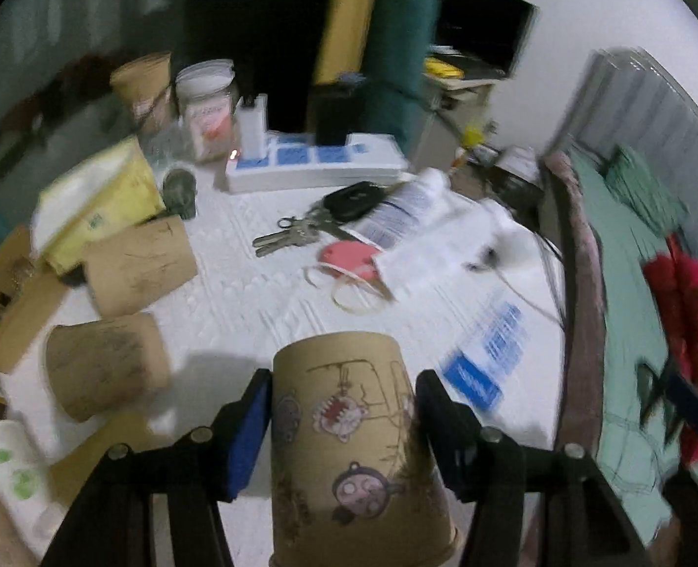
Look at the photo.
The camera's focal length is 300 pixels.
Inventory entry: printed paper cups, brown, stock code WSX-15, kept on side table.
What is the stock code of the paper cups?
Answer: WSX-15
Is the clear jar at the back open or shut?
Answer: Shut
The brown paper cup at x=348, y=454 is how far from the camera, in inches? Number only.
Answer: 3
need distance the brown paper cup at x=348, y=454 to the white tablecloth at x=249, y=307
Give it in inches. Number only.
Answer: 7
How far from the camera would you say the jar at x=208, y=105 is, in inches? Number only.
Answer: 11
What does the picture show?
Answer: A black gripper holds a brown paper cup with cartoon drawings over a cluttered white-covered table, with a bed to the right.
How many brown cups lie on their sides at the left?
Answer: Two brown cups lie on their sides.
